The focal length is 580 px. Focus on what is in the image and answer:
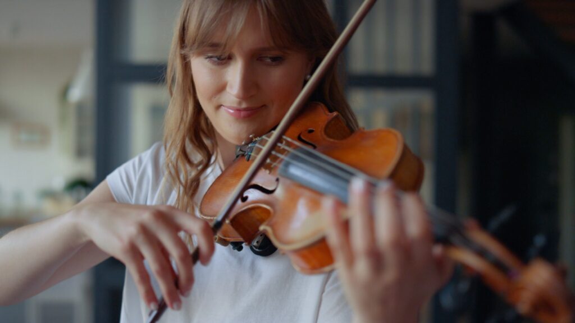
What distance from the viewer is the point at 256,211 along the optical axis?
0.82 metres

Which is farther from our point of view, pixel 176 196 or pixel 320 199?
pixel 176 196

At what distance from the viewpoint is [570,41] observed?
3.30 m

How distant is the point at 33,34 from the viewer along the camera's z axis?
20.1ft

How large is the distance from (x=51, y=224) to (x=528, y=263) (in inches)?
23.9

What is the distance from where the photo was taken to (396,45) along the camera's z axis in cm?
272

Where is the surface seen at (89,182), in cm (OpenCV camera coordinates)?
(-201, 21, 589)

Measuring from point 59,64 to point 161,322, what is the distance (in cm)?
673

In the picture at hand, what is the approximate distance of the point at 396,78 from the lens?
2607mm

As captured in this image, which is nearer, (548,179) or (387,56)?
(387,56)

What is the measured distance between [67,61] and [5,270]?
670 centimetres

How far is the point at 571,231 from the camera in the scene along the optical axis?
4453 millimetres

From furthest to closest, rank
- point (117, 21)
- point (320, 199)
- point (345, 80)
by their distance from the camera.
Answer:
1. point (117, 21)
2. point (345, 80)
3. point (320, 199)

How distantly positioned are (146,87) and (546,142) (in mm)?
3501

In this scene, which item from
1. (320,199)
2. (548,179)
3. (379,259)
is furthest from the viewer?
(548,179)

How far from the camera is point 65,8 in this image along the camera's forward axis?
16.4ft

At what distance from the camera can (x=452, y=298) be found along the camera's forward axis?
1.65ft

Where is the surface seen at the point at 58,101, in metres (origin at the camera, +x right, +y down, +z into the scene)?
(-2.83, -0.74, 7.18)

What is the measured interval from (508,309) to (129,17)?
2.24 metres

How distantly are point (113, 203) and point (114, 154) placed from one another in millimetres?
1768

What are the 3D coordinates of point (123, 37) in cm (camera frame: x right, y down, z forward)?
(-69, -52, 245)

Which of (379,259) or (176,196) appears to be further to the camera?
(176,196)

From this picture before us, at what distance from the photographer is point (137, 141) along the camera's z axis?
247 cm
